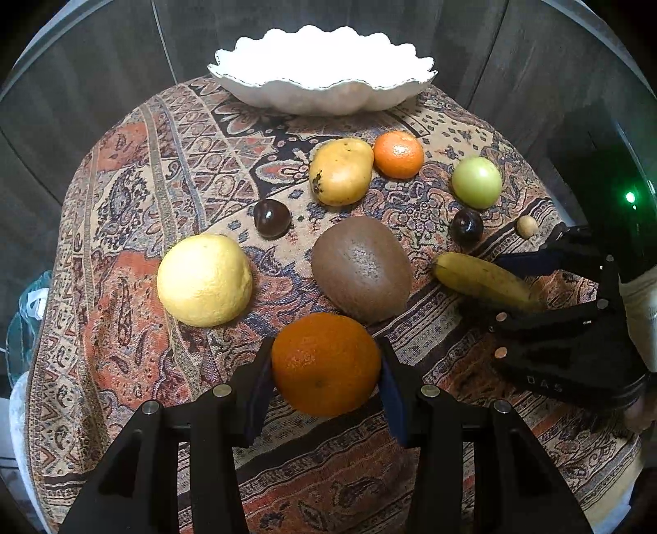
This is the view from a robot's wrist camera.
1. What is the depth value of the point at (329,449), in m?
That's 0.126 m.
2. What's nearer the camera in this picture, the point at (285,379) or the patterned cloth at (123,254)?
The point at (285,379) sits closer.
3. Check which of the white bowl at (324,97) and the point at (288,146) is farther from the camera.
The point at (288,146), by depth.
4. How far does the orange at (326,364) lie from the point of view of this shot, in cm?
9.0 cm or so.
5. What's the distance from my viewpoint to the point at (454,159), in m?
About 0.223 m.
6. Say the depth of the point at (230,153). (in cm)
Maybe 21.6 cm.
